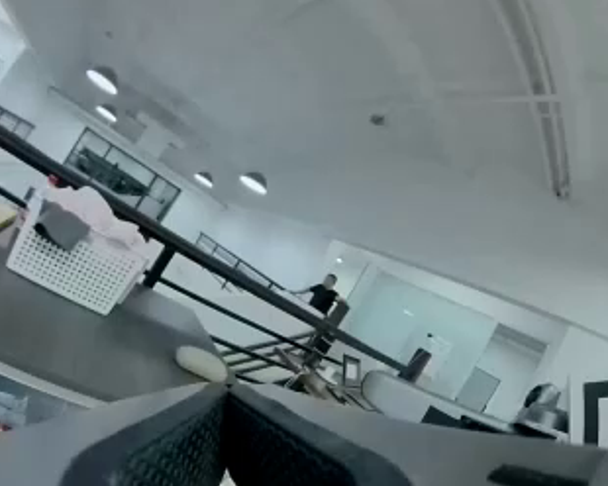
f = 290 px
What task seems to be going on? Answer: The gripper may be getting ready to handle the cloth in the basket, though it isn't holding any yet.
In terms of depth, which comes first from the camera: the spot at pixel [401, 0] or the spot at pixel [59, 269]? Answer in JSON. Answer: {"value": "spot at pixel [59, 269]"}
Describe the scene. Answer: A tilted view shows a bright indoor space with white walls, a high white ceiling and hanging lamps. A white perforated basket holding cloth sits on a grey surface at the left, with dark gripper fingers at the bottom. A person in a dark top stands in the background beyond black railings.
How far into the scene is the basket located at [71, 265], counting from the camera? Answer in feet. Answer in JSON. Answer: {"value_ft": 2.0}
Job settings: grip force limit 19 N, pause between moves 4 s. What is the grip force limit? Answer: The grip force limit is 19 N.
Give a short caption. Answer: Gripper near a basket of cloth indoors
